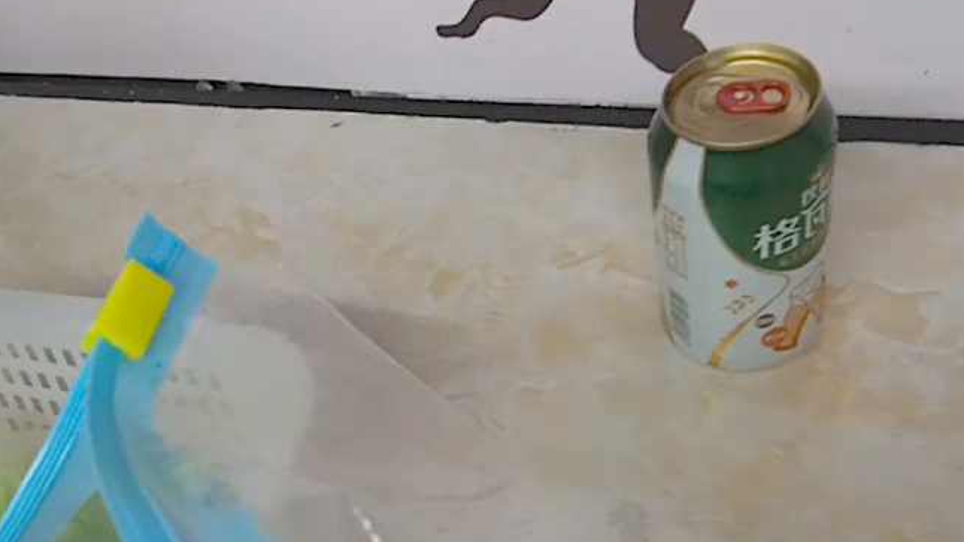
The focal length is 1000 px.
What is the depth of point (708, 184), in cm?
35.3
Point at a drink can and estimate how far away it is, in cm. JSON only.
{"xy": [745, 124], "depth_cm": 35.0}
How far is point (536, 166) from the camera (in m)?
0.541
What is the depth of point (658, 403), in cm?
42.8
